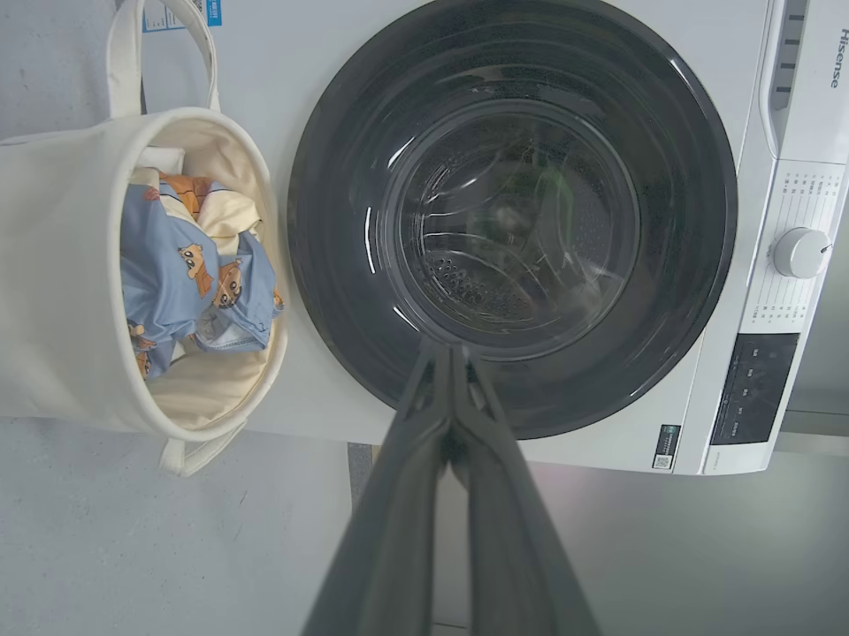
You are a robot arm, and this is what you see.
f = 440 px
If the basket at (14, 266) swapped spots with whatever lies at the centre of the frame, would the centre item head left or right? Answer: left
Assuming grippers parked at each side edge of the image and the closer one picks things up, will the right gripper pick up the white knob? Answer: yes
